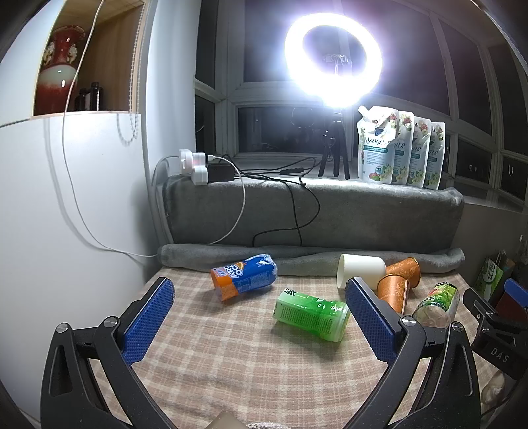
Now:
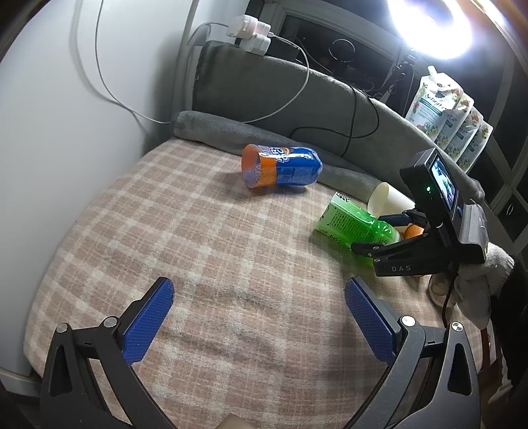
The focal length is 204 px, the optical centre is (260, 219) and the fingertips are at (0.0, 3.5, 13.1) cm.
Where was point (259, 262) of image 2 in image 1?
[227, 356]
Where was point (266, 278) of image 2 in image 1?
[232, 366]
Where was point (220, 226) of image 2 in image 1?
[200, 335]
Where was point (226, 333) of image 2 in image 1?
[203, 402]
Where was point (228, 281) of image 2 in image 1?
[204, 371]
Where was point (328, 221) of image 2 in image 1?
[279, 315]
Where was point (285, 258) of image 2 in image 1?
[249, 350]
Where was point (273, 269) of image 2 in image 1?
[238, 359]
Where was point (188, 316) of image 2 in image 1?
[178, 393]
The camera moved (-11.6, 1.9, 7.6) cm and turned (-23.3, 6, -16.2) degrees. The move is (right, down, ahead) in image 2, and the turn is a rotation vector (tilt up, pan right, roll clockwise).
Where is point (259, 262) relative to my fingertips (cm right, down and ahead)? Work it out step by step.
Same point in image 1: (227, 356)
Lens distortion: too large to triangulate
Depth by eye ≈ 22.2 cm
Right of the camera = (x - centre x) · depth / focal length = (259 - 260) · 22.2 / 204 = -0.1 cm
Down from the camera = (y - centre y) · depth / focal length = (262 - 219) · 22.2 / 204 = 4.7 cm
Offset = (right, down, depth) - fingertips = (-0.1, 4.7, 22.2) - (0.0, 3.5, 13.1) = (-0.1, 1.2, 9.1) cm
Between the fingers? no
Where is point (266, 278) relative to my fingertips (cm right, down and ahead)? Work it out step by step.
Same point in image 1: (232, 366)
Lens distortion: too large to triangulate
Depth by eye ≈ 21.0 cm
Right of the camera ≈ 0.7 cm
Down from the camera ≈ 6.2 cm
Offset = (right, down, depth) - fingertips = (0.7, 6.2, 21.0) - (0.0, 3.5, 13.1) = (0.7, 2.7, 7.9) cm
Between the fingers? no
